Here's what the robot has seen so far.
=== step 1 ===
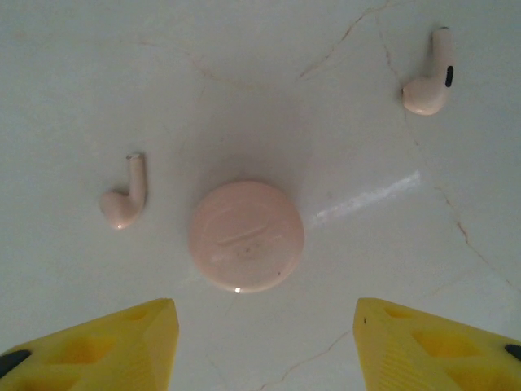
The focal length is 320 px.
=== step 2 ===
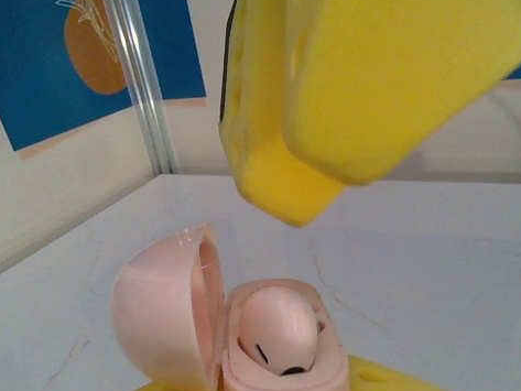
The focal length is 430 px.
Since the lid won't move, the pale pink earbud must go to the left in the image to meet it.
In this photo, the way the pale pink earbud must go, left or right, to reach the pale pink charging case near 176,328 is left.
